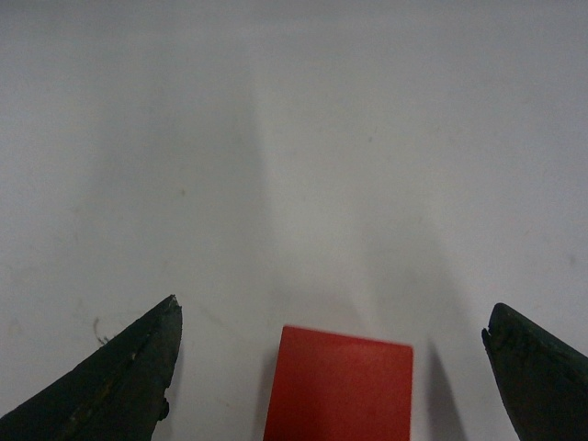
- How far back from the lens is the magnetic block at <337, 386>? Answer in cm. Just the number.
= 8.4
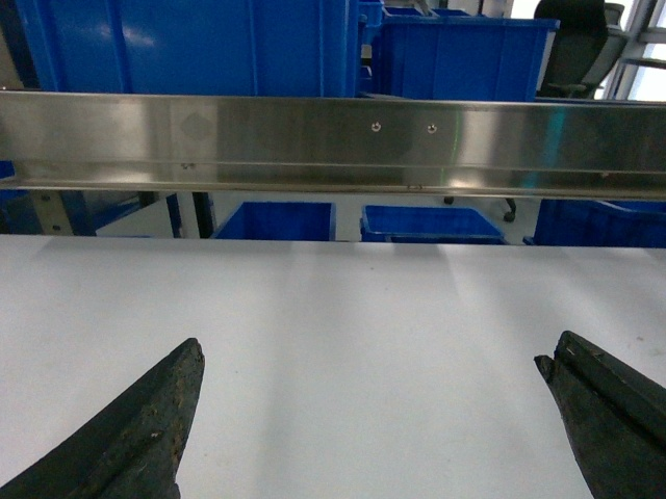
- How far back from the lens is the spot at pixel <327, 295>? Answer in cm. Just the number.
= 45.3
